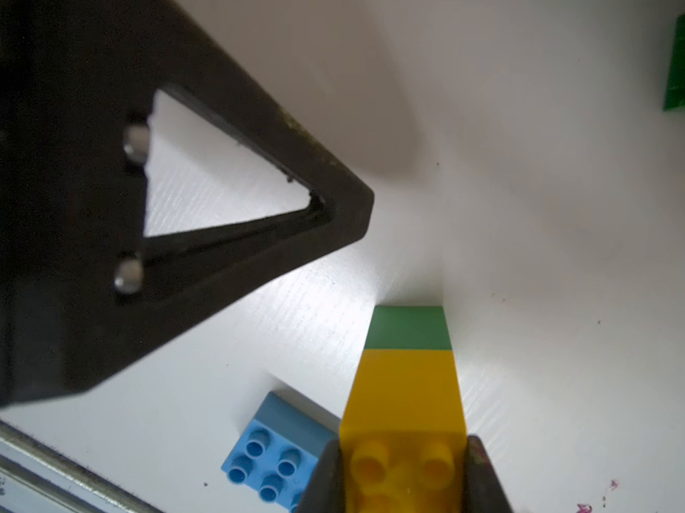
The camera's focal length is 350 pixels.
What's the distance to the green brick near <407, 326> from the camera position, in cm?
13.5cm.

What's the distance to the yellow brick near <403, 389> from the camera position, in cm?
9.8cm.

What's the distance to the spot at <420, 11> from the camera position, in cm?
12.8cm.

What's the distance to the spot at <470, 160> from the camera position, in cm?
13.6cm.

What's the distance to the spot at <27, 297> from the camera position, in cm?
5.2cm.

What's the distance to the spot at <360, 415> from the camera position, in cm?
8.9cm.

